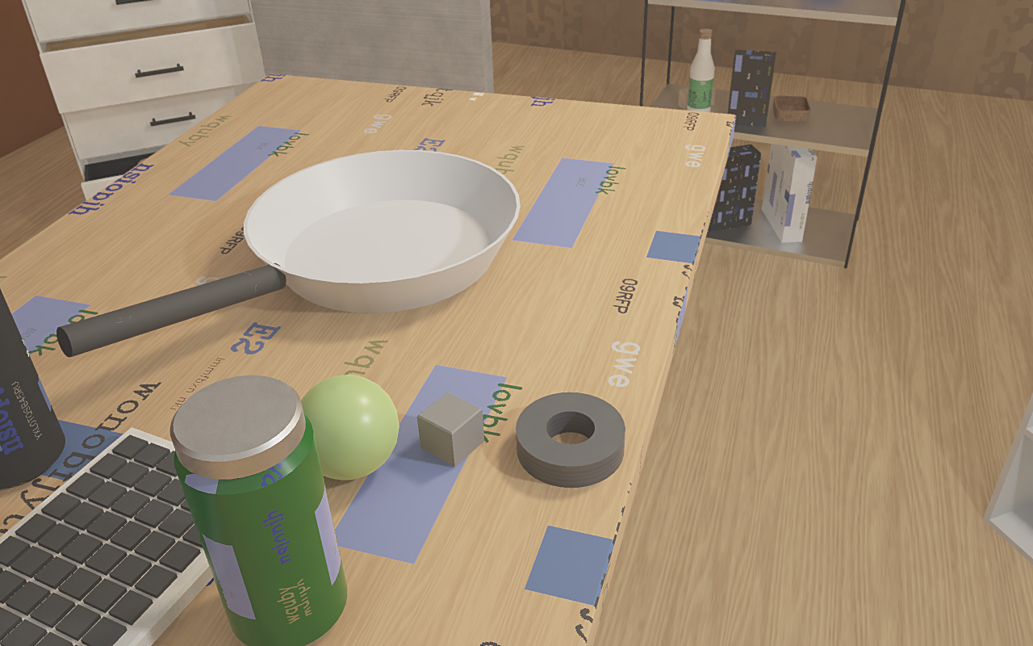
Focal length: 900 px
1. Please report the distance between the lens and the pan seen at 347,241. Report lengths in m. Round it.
I'd estimate 0.82m.
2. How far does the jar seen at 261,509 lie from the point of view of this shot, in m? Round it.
The camera is 0.41m from the jar seen at 261,509.
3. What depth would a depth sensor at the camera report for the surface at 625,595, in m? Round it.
It's roughly 1.54m from the lens.
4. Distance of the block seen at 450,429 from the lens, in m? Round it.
Looks like 0.57m.
